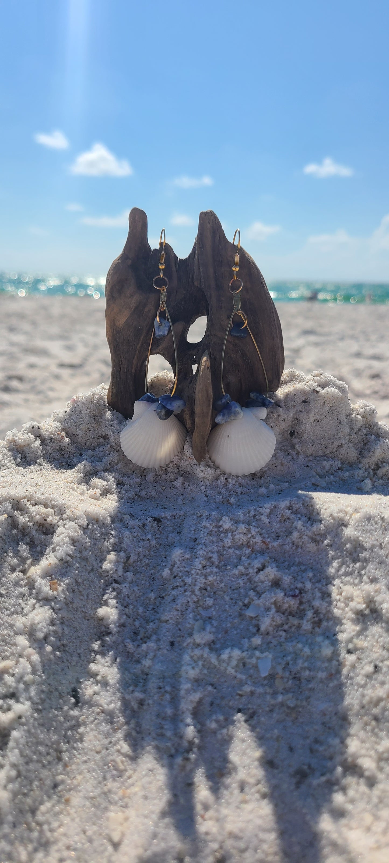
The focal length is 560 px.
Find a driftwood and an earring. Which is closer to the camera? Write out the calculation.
Driftwood: pixel (185, 309), depth ≈ 21.6 cm
Earring: pixel (232, 418), depth ≈ 19.3 cm
Compare the depths: 19.3 < 21.6
Answer: earring
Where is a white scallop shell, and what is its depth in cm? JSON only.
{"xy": [151, 437], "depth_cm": 19.5}
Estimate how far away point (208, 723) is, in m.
0.130
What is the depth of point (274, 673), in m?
0.136
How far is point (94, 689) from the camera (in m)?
0.137
